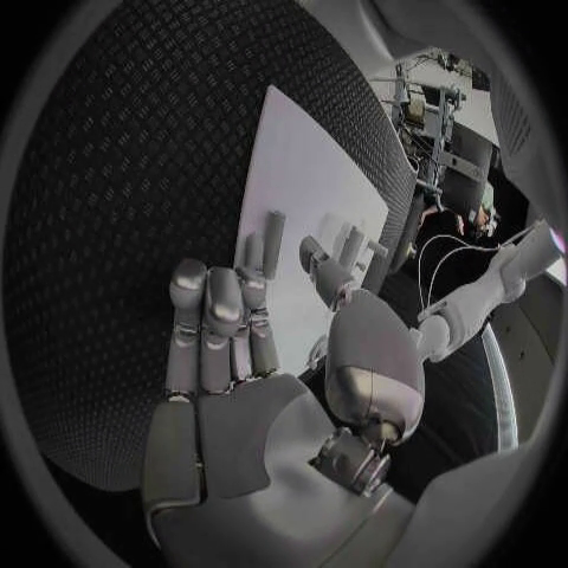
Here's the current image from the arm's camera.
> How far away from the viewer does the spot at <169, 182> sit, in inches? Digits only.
3
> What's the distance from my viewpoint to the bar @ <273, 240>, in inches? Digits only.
6
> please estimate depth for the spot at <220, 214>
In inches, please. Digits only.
5
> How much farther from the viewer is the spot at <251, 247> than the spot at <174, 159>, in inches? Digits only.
2
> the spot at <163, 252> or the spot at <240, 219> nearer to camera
spot at <163, 252>
